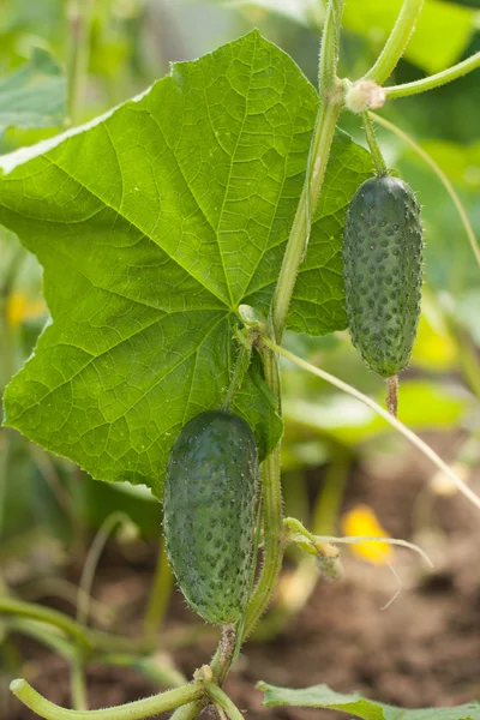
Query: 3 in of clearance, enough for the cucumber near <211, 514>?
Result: yes
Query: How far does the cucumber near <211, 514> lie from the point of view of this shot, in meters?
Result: Around 0.573 m.
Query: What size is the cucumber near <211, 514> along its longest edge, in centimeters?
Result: Somewhere around 8.8 cm.
